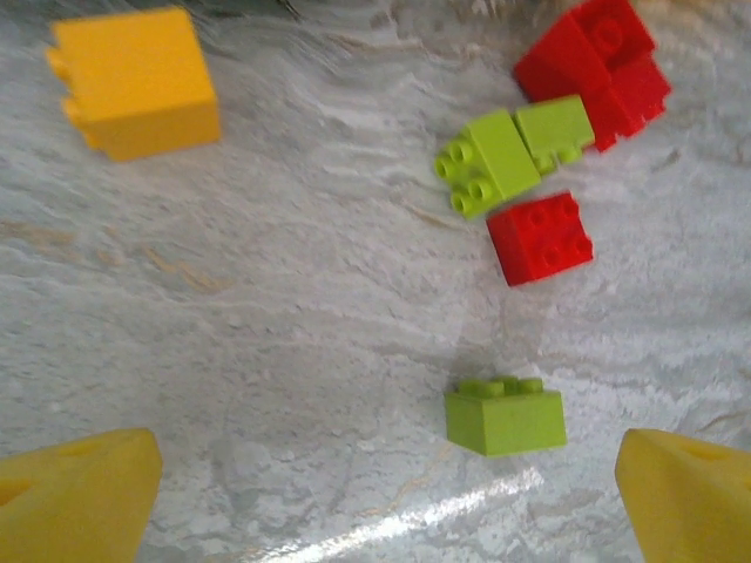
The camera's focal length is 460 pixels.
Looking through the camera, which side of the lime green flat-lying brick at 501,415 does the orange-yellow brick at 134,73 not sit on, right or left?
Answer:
right
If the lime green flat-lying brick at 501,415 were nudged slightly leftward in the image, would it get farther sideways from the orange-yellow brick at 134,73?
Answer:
no
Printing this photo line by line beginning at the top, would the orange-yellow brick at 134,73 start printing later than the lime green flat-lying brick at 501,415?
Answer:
no
